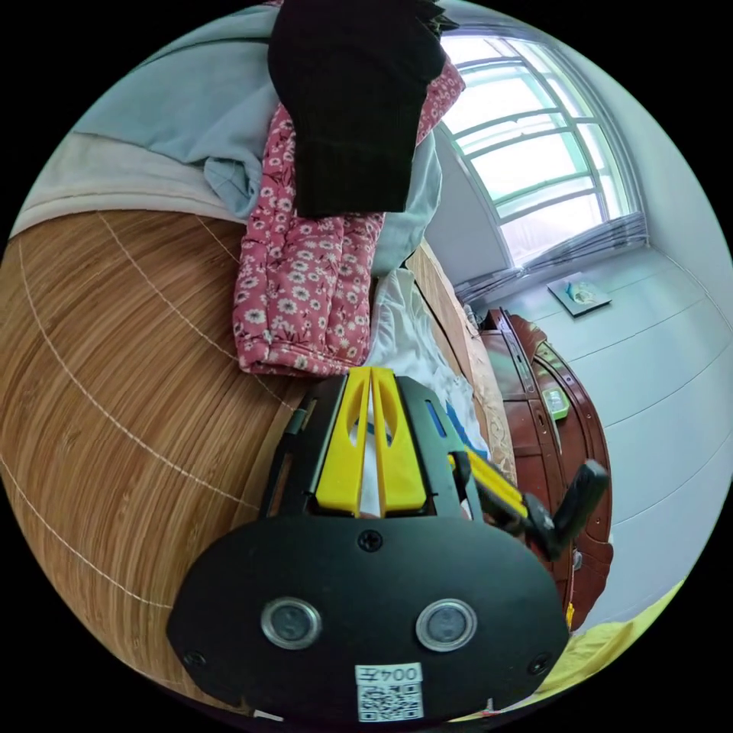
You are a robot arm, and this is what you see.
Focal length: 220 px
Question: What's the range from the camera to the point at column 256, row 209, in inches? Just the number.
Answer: 6

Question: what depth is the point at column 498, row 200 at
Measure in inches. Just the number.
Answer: 65

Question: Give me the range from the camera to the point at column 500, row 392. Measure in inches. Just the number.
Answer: 55

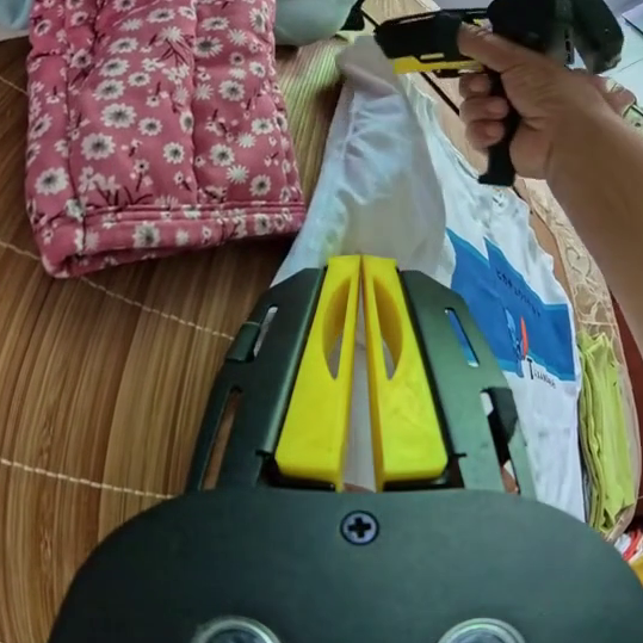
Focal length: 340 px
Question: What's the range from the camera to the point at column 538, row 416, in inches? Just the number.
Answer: 16

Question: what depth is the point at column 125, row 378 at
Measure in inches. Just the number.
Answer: 5

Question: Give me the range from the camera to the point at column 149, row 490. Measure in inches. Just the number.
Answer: 5

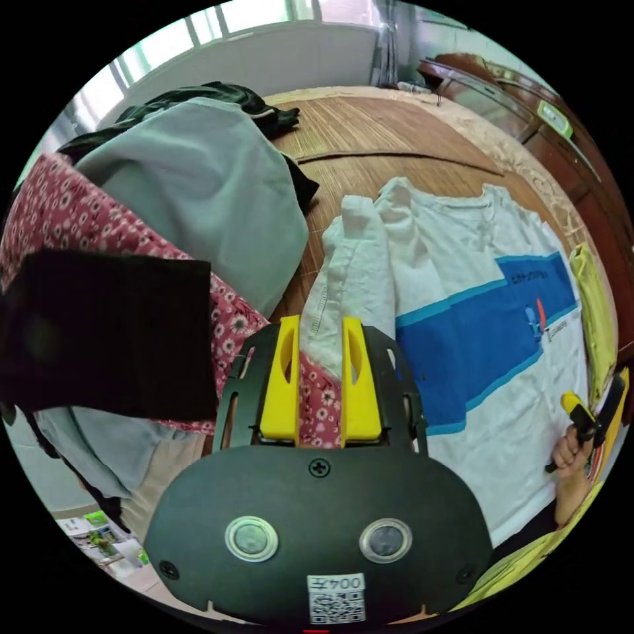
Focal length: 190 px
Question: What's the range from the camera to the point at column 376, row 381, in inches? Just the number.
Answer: 3

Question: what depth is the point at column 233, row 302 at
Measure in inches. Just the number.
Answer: 7

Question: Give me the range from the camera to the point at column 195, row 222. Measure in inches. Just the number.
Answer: 6

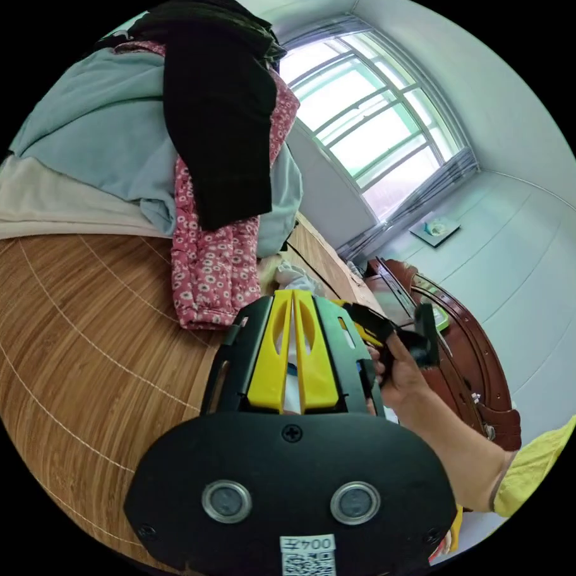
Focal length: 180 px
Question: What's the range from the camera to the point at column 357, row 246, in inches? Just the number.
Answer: 99

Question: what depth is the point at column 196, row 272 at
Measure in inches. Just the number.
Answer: 9

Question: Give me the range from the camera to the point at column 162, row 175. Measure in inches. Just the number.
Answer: 8

